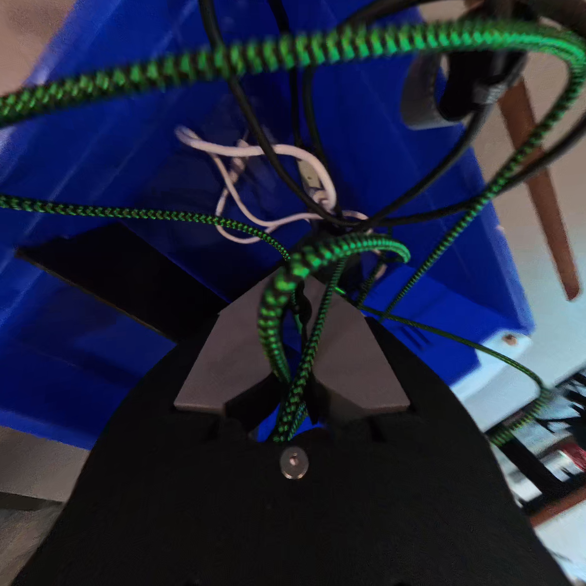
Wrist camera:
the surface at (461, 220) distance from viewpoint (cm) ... 9
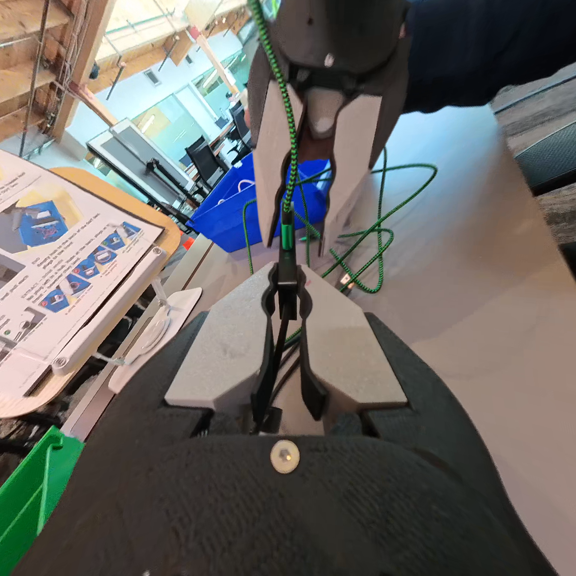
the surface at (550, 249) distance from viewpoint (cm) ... 16
